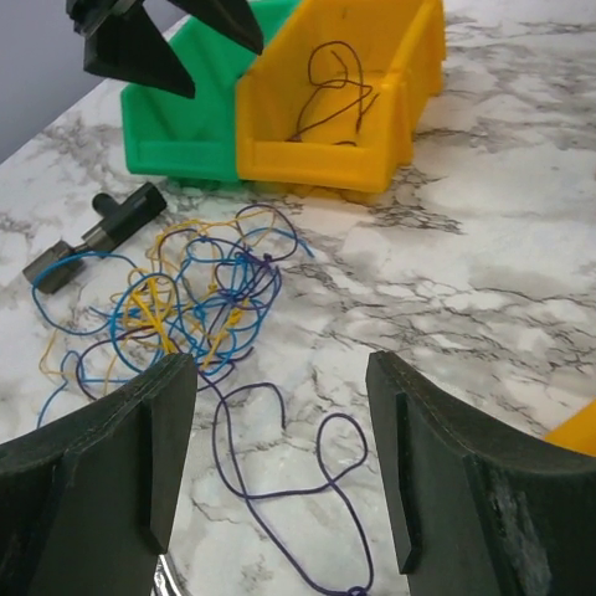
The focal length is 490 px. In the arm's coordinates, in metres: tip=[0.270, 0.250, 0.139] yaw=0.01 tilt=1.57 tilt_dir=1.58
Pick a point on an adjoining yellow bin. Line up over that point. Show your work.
Adjoining yellow bin: pixel (353, 152)
Spot straight below the gripper: (359, 494)
Error right in the image: about 0.025 m
Error up in the image: about 0.208 m
Image right, in the arm's axes = (cos(yaw), sin(yaw)) = (cos(0.01), sin(0.01)) = (1.000, 0.010)
Image up, in the arm's axes = (-sin(yaw), cos(yaw)) = (-0.010, 1.000)
Move = error right * image right + error up * image up = 0.025 * (1.000, 0.010) + 0.208 * (-0.010, 1.000) = (0.023, 0.208) m
New position = tip + move = (0.270, 0.250) + (0.023, 0.208) = (0.293, 0.458) m
Distance to move = sqrt(0.023^2 + 0.208^2) = 0.209 m
Lined up to begin with (within 0.02 m)? 0.209 >= 0.02, so no
